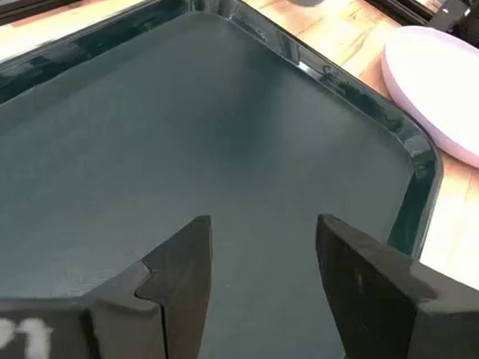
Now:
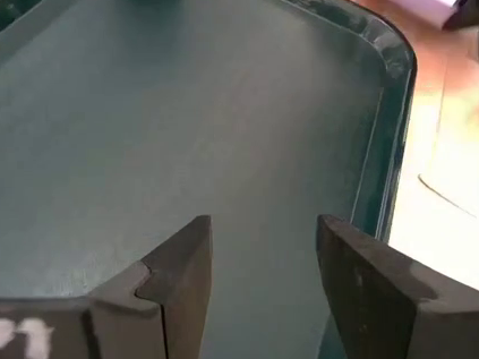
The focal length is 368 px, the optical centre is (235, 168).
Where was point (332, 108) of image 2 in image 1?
[357, 197]
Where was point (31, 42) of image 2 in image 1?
[95, 84]
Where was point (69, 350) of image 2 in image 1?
on the gripper
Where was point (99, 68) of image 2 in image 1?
[149, 119]
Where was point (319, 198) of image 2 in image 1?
hidden
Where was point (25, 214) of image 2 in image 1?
[55, 245]
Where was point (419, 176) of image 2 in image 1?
hidden
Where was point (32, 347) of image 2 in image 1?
on the gripper
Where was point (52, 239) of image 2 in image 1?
[75, 275]
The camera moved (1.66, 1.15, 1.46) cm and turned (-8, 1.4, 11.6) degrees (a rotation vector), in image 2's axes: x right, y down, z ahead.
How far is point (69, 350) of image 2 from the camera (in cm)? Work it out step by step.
Same point in image 1: it moves with the camera, so can't triangulate
Depth ≈ 3.6 cm
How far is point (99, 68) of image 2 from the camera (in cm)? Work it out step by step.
Same point in image 1: (149, 119)
Lens distortion: small
Corrected for the turn = (149, 119) rotated by (8, -1.4, -11.6) degrees = (124, 85)
Parallax in x = 124 - 99 = 25 px
Pixels from centre = 124 - 235 = -111 px
Depth = (focal length * move right - pixels from centre * move ahead) / parallax = (368 * 1.66 - (-111) * 1.46) / 25 = (610.88 - (-162.06)) / 25 = 772.94 / 25 = 30.9 cm
